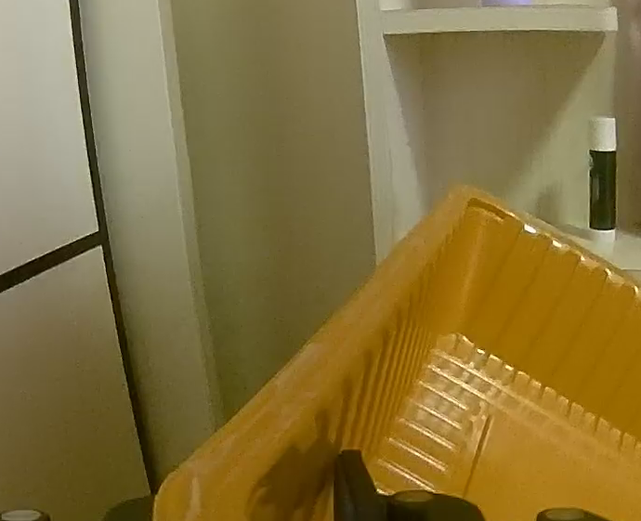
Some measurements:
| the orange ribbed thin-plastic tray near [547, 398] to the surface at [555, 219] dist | 158 millimetres |
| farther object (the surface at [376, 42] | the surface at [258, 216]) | The surface at [258, 216] |
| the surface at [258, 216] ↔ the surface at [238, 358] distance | 118 millimetres |
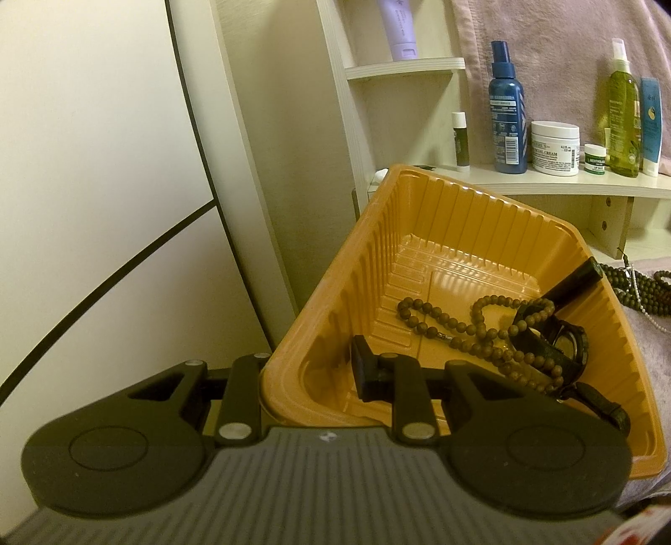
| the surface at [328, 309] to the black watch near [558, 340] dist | 173 millimetres |
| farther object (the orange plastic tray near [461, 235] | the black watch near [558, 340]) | The orange plastic tray |
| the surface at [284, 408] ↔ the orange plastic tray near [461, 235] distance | 264 millimetres |
